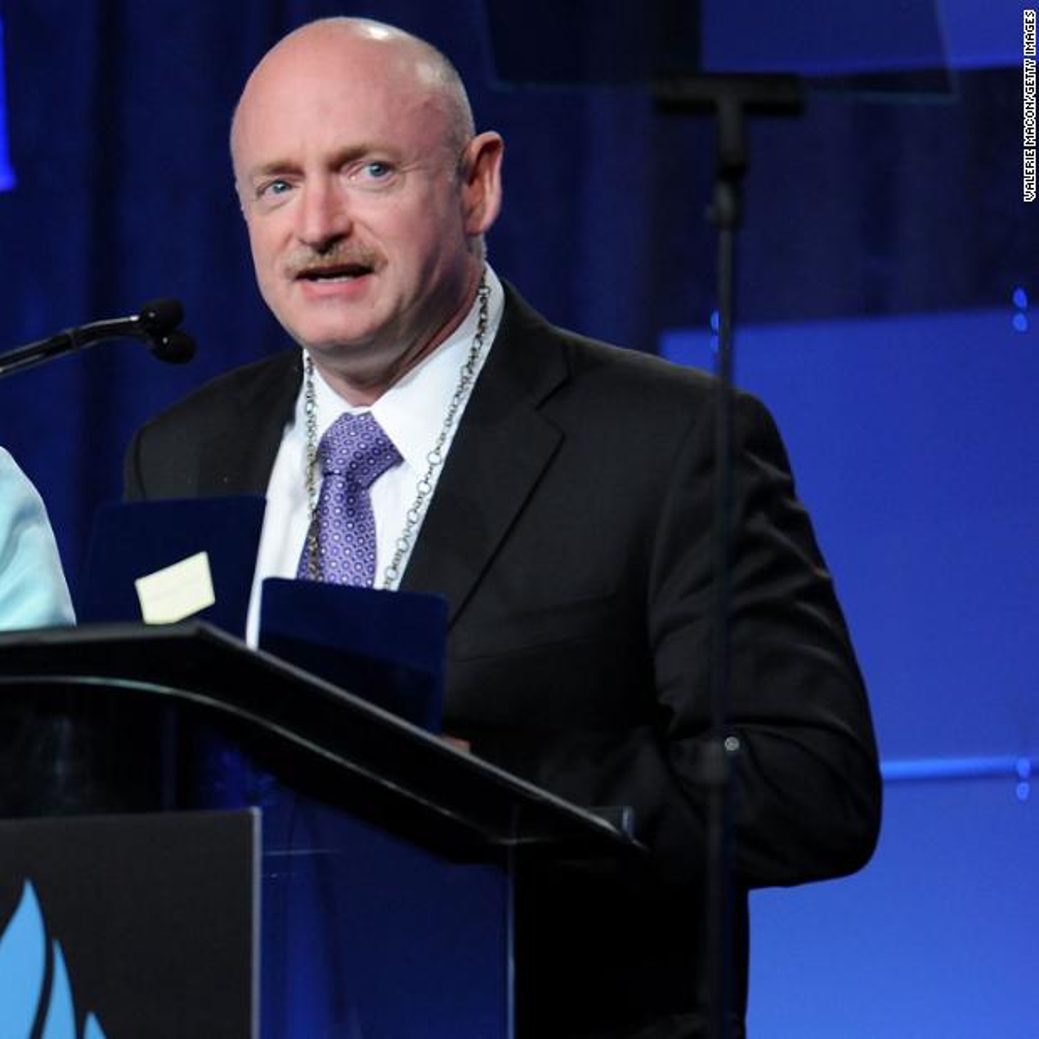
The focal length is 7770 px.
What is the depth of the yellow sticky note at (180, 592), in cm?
413.5
